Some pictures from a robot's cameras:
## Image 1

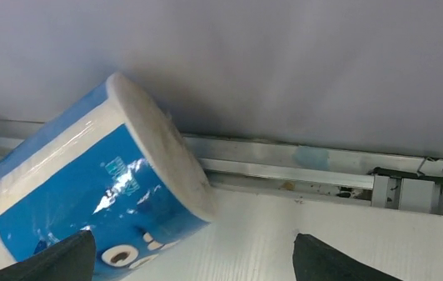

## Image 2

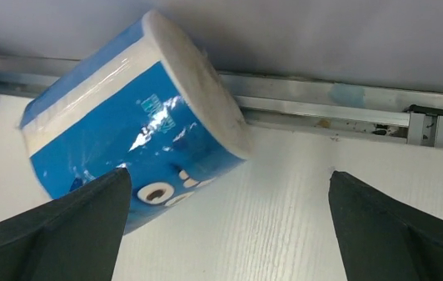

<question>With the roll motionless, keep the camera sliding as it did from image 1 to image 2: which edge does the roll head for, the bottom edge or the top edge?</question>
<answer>the top edge</answer>
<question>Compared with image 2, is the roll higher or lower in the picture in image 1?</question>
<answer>lower</answer>
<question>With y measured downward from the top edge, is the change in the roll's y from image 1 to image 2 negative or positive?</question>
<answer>negative</answer>
